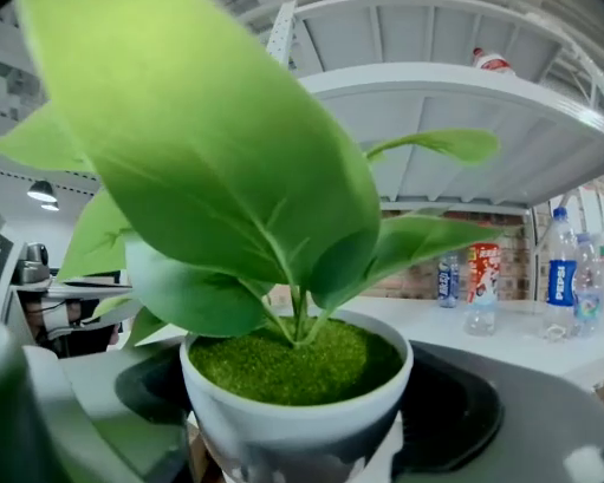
What's the distance from my viewpoint to the point at x=462, y=291? In inches, please. Digits only.
Answer:
22
How far is the point at x=216, y=327 from me, looking through this camera? In inches, please. Digits only.
Answer:
3
Depth estimate for the point at x=466, y=284, please. In inches, please. Digits only.
Answer:
22
Could you estimate how far the point at x=196, y=299 is from the camera? In inches, please. Digits only.
Answer:
3
